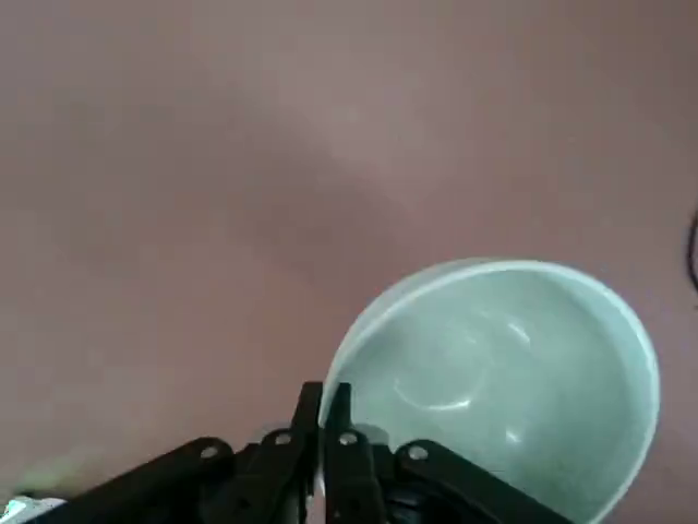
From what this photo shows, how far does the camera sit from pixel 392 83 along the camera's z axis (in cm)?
39.6

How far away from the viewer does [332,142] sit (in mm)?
414

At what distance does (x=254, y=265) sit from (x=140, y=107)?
22.1cm

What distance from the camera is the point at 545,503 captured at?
15.7 centimetres

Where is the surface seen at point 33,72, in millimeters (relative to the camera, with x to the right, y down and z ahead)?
(-375, -231, 496)

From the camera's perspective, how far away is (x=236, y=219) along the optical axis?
0.446m

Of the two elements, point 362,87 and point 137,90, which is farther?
point 137,90

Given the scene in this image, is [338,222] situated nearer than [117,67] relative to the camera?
Yes

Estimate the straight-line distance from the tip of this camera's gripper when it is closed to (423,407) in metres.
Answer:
0.050

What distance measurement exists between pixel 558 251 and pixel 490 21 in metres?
0.213

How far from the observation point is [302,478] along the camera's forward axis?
11.1 centimetres

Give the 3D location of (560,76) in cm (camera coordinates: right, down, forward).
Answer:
(18.0, -16.4, 36.1)

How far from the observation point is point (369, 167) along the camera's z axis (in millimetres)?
407

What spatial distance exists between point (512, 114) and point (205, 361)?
400 mm

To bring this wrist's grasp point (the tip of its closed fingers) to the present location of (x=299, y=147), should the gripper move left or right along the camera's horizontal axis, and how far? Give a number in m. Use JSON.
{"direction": "left", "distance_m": 0.043}

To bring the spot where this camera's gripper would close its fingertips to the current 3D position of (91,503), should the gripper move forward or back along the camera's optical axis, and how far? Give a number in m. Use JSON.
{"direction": "back", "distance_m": 0.072}

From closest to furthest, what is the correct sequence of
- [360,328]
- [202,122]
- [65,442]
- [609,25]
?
[360,328], [609,25], [202,122], [65,442]

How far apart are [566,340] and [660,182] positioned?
27.7 cm

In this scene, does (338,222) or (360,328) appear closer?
(360,328)

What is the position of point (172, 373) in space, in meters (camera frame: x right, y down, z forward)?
(-0.203, 0.121, 0.482)

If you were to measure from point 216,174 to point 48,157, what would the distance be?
22.7 centimetres

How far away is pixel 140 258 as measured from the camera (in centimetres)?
48.0

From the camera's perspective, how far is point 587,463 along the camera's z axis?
6.06 inches

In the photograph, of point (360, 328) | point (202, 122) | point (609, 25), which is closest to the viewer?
point (360, 328)

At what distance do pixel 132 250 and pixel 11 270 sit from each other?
186 mm

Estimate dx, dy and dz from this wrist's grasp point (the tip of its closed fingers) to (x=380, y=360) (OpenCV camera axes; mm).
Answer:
(20, -12, 19)

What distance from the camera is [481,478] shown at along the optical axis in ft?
0.305
